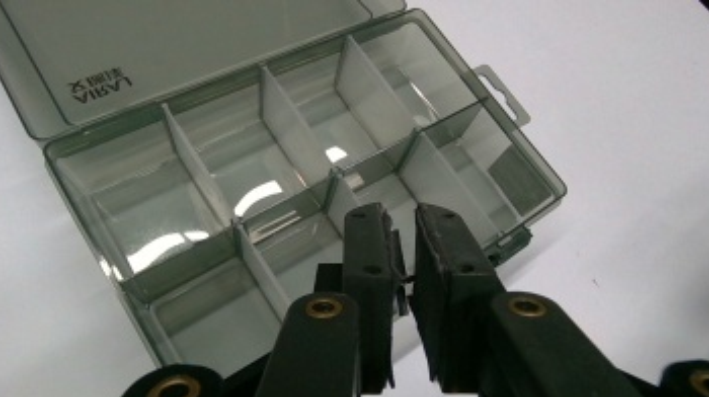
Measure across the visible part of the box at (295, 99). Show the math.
Physical size ~ 19.7 cm
Endpoints: (72, 211), (436, 29)
Apparent size = sqrt((436 - 72)**2 + (211 - 29)**2) = 407 px
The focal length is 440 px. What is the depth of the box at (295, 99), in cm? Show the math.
Distance = focal length * physical size / apparent size = 440 * 19.7 / 407 = 21.3 cm
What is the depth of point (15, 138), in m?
0.20
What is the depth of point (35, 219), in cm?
19.5
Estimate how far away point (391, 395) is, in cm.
20.4
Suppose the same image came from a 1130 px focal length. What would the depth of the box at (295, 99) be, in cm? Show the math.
Distance = focal length * physical size / apparent size = 1130 * 19.7 / 407 = 54.7 cm
